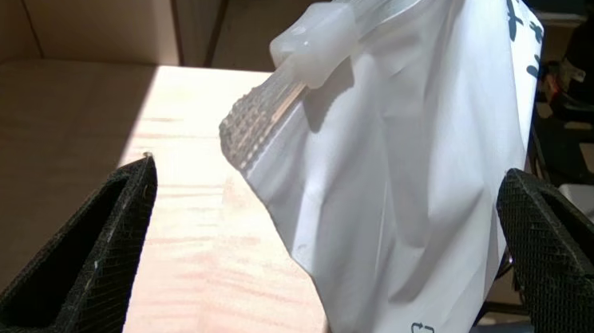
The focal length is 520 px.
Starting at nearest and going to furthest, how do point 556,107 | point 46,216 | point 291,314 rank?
point 291,314, point 46,216, point 556,107

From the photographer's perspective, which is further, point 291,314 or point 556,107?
point 556,107

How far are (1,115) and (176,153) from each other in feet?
0.499

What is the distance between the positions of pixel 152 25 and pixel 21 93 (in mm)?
125

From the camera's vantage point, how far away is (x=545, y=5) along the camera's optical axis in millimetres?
1406

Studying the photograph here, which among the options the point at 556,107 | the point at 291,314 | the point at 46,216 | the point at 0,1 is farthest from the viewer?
the point at 556,107

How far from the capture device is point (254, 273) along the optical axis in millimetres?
326

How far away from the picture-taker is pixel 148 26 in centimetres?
44.7

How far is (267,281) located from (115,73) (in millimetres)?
252

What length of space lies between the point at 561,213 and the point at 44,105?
0.420 meters

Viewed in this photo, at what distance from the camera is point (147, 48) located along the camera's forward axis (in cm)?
46.3

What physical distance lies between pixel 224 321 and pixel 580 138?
0.487 m

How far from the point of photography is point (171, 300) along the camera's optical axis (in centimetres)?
31.0

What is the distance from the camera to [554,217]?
105mm

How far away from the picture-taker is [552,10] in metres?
1.416

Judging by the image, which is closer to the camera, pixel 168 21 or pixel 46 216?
pixel 46 216

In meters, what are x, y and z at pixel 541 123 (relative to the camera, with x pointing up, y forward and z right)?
(0.050, 0.612, 0.284)

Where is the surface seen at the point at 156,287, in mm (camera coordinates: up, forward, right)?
(-75, 316, -87)

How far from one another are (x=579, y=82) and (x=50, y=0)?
0.553 meters

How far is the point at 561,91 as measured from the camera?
0.620 meters

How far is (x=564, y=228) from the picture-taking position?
10.2cm

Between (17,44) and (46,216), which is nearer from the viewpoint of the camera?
(46,216)

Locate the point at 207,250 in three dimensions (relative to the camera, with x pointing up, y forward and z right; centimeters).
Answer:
(-5.5, 33.7, -5.8)
